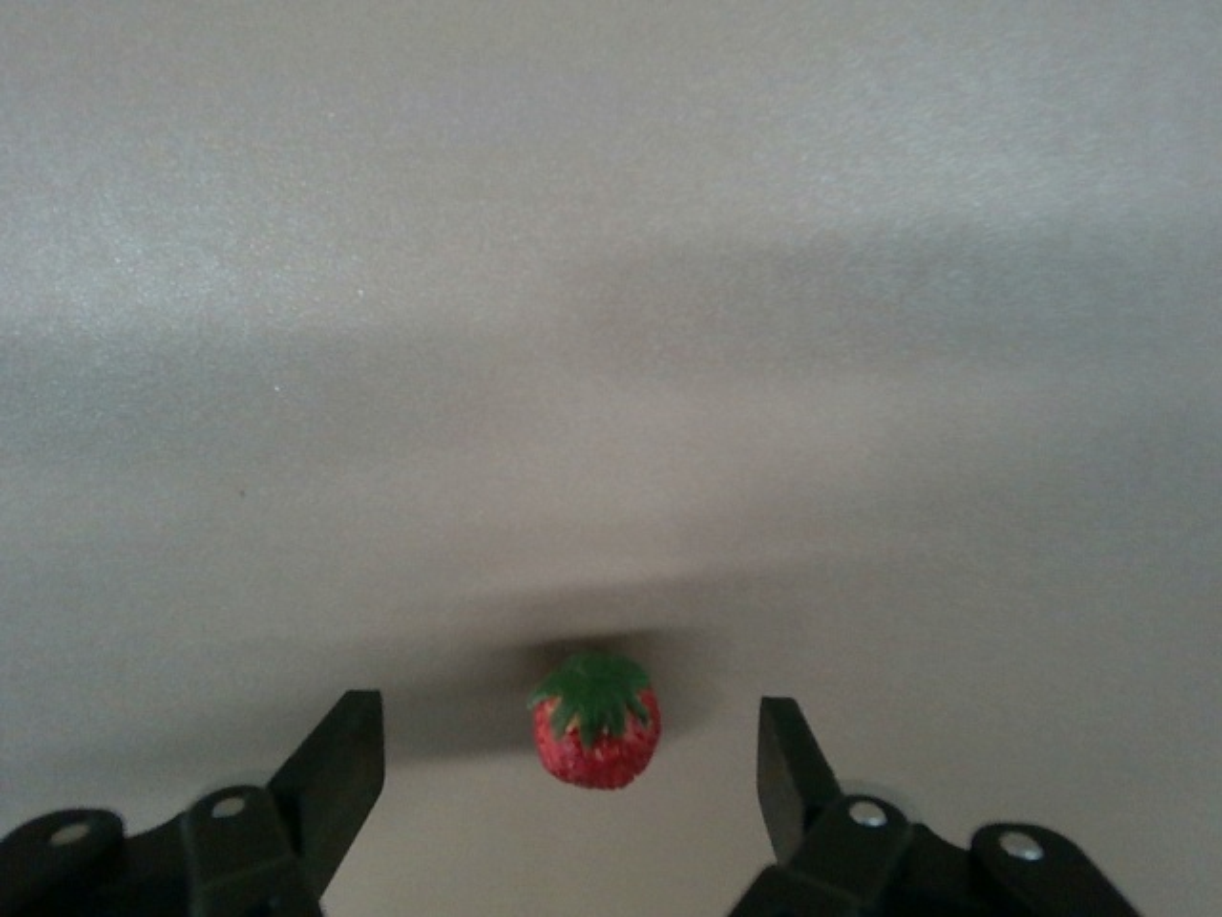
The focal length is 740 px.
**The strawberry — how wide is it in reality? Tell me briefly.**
Looks like 2.9 centimeters.

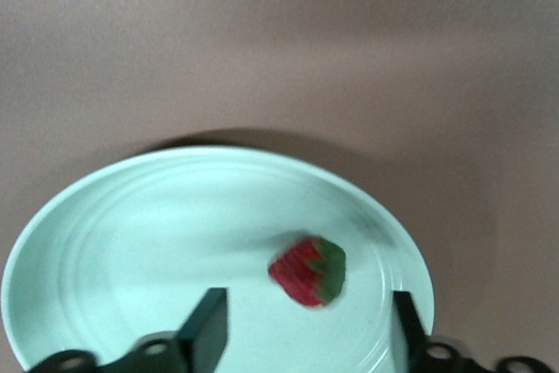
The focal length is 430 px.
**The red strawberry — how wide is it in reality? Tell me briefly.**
Looks like 3.1 centimeters.

